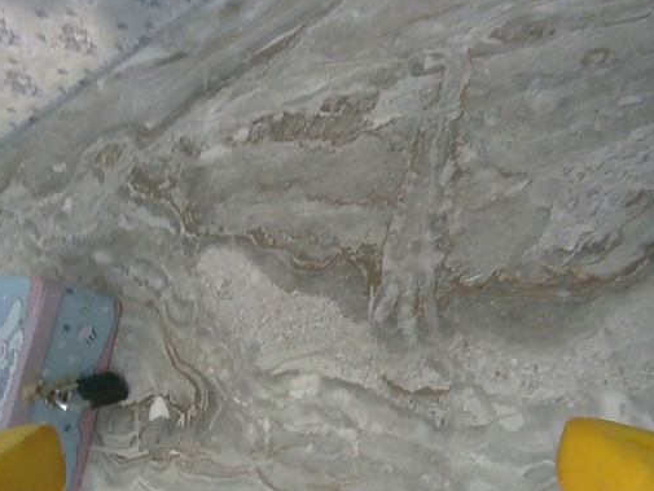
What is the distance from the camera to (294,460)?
1.009 ft

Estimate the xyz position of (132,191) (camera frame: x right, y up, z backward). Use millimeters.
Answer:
(-192, 54, -493)

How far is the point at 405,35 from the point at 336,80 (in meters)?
0.061

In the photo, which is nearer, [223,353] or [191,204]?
[223,353]

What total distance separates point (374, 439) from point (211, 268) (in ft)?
0.618

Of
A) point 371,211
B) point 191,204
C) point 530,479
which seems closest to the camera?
point 530,479

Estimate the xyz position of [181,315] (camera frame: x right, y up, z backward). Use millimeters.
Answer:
(-116, -56, -400)

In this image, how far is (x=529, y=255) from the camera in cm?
27.7

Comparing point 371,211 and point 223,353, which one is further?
point 223,353

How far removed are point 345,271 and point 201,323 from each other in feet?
0.419

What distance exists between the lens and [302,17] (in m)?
0.445

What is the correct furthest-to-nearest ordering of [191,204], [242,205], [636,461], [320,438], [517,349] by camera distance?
1. [191,204]
2. [242,205]
3. [320,438]
4. [517,349]
5. [636,461]

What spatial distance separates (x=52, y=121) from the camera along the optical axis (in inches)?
25.33

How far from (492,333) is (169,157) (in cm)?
34.3

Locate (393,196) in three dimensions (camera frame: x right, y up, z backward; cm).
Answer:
(4.3, 3.2, -33.5)

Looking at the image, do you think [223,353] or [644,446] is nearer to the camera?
[644,446]

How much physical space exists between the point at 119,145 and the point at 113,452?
1.024ft

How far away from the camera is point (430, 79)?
0.351 m

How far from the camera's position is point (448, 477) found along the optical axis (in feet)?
0.854

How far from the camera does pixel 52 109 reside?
0.660 meters

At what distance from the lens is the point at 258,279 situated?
0.371 m

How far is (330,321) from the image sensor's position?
0.328 metres

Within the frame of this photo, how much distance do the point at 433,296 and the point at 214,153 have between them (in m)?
0.246
